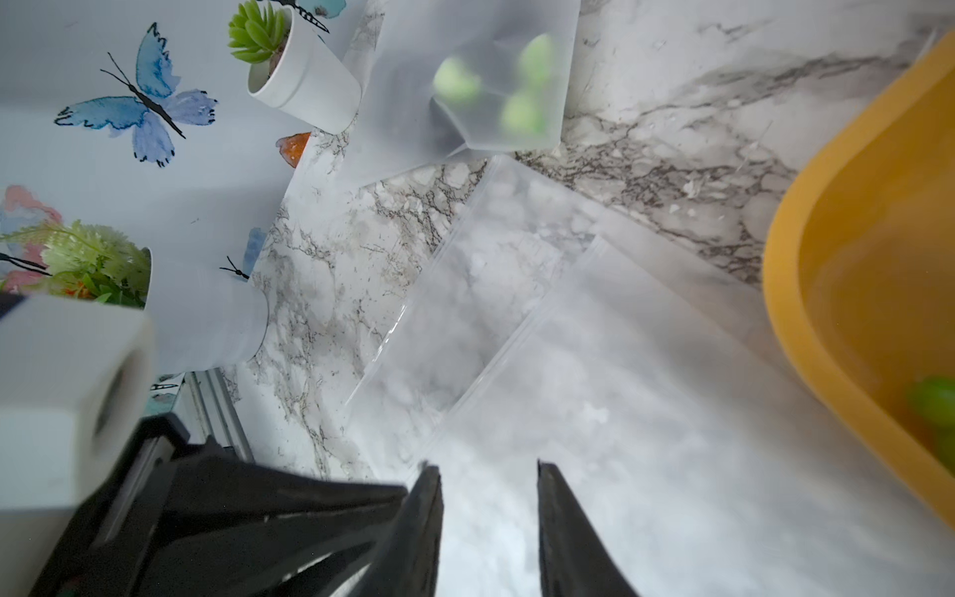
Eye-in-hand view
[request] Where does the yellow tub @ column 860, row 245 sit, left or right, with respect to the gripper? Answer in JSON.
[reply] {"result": "right"}
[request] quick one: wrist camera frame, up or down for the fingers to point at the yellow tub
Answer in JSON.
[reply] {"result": "up"}
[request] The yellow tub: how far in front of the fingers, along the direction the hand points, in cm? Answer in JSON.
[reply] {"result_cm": 7.0}
